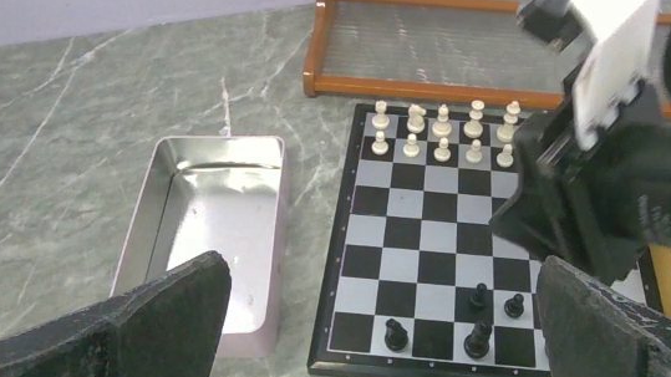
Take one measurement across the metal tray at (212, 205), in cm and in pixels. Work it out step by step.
Actual span ≈ 12.7 cm
Opposite edges: (127, 237), (281, 249)
Span in pixels = √((281 - 127)² + (249 - 237)²) = 154 px
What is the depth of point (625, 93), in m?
0.242
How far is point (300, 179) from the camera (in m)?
0.525
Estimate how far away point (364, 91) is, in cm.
58.2
